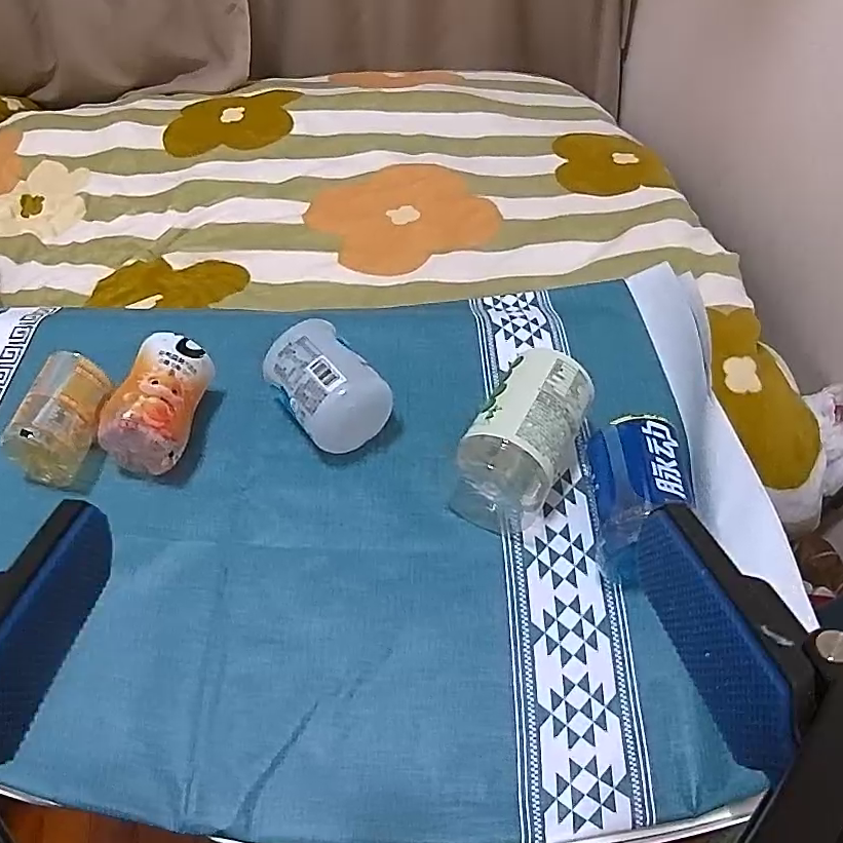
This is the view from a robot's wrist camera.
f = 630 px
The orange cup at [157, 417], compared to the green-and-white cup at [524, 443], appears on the left side in the image.
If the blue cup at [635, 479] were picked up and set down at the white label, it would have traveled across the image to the left.
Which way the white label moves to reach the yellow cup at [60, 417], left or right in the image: left.
